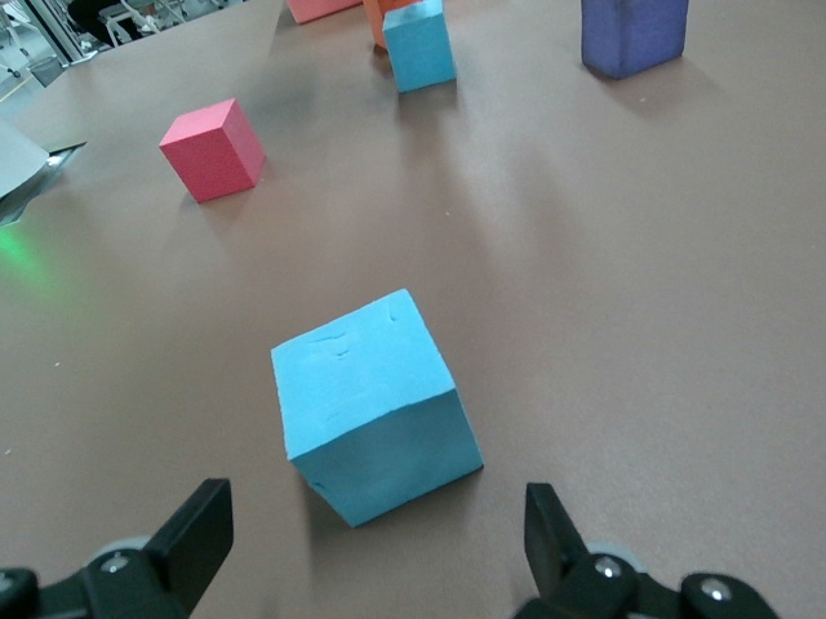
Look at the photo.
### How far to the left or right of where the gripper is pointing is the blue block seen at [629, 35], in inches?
right: 7.0 inches

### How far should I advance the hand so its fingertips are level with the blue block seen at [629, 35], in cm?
24.8 centimeters

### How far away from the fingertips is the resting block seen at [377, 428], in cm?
2.3 centimeters

